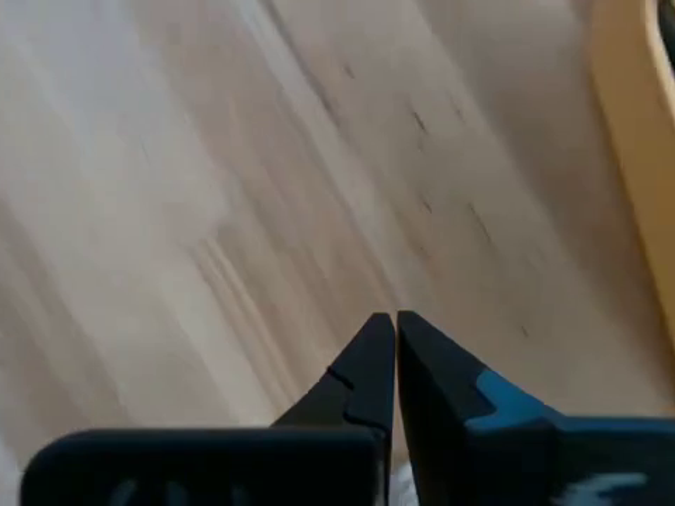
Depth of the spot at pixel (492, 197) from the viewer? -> 16.1 centimeters
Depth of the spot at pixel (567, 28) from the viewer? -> 15.6 centimeters
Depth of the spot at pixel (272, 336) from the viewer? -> 17.1 centimeters
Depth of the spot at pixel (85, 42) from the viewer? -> 17.2 centimeters
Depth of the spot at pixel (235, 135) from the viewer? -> 16.9 centimeters
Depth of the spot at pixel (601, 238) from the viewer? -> 15.7 centimeters
